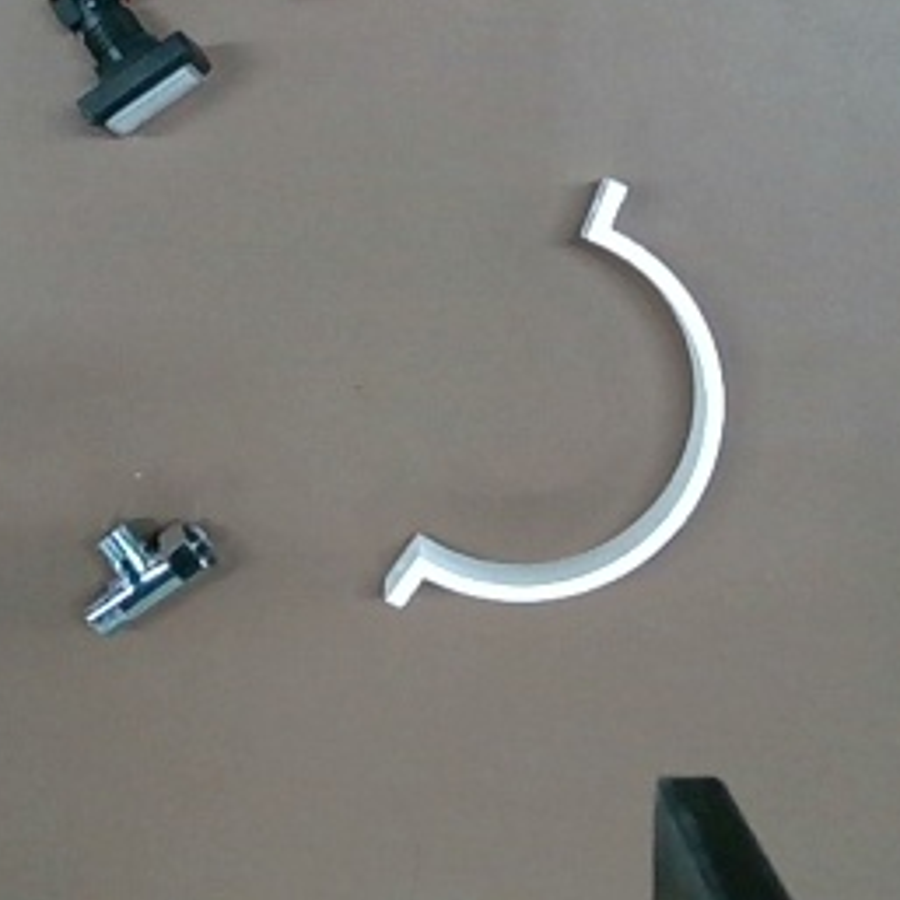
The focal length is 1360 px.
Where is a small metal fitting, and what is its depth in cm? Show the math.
Position in the image: (152, 558)
Endpoints: (114, 528), (164, 600)
Apparent size = sqrt((164 - 114)^2 + (600 - 528)^2) = 88 px
Real size: about 3.6 cm
Distance = focal length * real size / apparent size = 1360 * 3.6 / 88 = 55.6 cm
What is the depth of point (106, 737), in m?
0.586
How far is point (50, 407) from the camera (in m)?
0.570
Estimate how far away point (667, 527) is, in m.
0.550
